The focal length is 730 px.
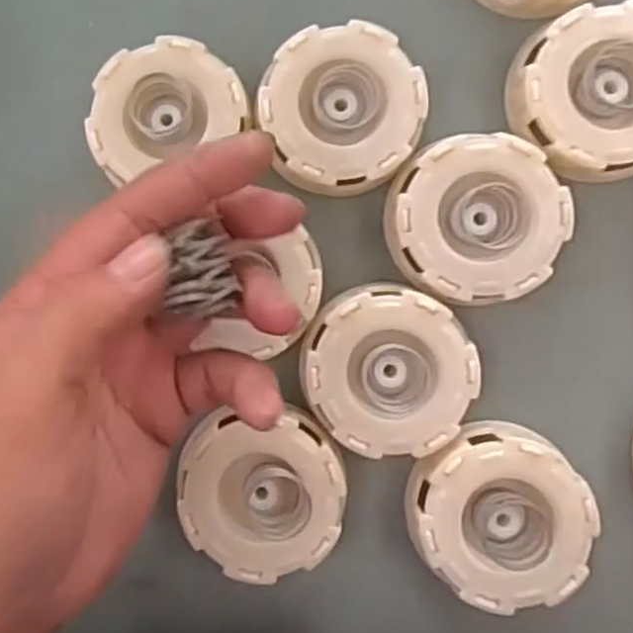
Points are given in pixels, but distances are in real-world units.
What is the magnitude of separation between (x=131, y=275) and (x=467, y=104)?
0.164 metres

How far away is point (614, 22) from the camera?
270mm

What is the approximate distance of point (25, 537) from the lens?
0.604 feet

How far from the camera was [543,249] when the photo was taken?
0.276 meters

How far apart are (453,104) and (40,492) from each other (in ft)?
0.683

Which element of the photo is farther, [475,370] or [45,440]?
[475,370]

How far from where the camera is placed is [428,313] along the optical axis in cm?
27.5

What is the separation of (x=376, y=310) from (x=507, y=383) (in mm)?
63

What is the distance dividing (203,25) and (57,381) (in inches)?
6.82

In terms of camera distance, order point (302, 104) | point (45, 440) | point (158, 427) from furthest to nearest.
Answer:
point (302, 104), point (158, 427), point (45, 440)

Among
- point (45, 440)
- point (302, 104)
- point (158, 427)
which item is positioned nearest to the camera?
point (45, 440)

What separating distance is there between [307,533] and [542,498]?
0.275 ft

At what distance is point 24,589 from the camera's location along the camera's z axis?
192mm

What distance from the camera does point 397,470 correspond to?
0.298 meters

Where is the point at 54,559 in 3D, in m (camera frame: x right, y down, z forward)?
(-0.072, 0.065, 0.199)

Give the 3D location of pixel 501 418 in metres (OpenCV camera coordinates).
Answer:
(0.068, 0.037, 0.299)

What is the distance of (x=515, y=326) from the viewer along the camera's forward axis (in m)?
0.299

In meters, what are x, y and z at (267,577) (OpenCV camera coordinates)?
(-0.019, 0.093, 0.277)

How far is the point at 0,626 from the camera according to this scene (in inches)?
7.60

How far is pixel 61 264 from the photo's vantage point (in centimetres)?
19.9

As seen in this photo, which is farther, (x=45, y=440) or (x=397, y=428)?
(x=397, y=428)

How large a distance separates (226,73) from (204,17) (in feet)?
0.136
